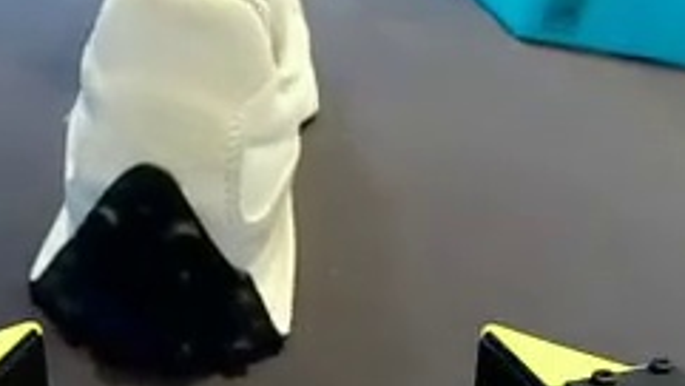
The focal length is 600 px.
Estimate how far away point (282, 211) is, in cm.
19.9
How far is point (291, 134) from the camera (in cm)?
17.3
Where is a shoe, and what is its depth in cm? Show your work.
Pixel: (163, 265)
Opposite edges: (75, 113), (296, 166)
Size in the image = sqrt((296 - 75)^2 + (166 - 113)^2) = 227 px
Physical size: about 6.4 cm
Distance from the camera = focal length * physical size / size in the image = 600 * 6.4 / 227 = 16.9 cm
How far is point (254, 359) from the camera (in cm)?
19.0
